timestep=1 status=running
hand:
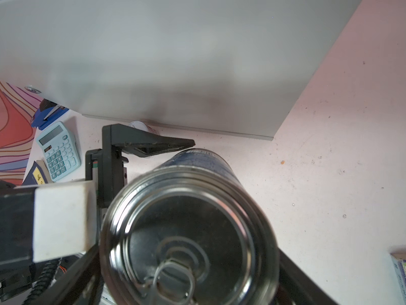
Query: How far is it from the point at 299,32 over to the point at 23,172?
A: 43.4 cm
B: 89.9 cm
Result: B
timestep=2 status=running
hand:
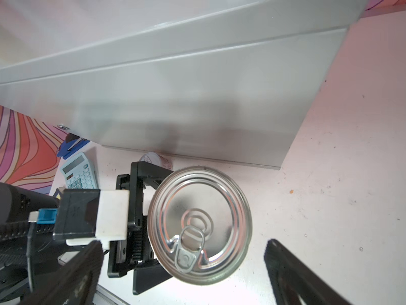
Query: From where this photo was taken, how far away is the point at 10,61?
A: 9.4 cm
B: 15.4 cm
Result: B
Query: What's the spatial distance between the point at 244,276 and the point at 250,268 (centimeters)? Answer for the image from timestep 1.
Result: 0.5 cm
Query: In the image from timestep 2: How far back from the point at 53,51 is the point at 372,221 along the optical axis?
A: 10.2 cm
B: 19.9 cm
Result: B
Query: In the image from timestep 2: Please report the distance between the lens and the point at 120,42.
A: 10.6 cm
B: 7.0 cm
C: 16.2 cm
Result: A
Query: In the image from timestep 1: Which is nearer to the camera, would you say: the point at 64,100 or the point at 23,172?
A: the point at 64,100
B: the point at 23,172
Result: A
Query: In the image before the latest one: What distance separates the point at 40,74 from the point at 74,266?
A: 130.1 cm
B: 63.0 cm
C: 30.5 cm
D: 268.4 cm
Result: C
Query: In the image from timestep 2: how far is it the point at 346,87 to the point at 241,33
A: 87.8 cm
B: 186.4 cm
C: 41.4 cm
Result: C
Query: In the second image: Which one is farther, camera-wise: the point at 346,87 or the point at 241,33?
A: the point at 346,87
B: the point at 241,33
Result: A
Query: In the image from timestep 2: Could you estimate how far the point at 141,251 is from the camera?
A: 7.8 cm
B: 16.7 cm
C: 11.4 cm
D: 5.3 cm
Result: B
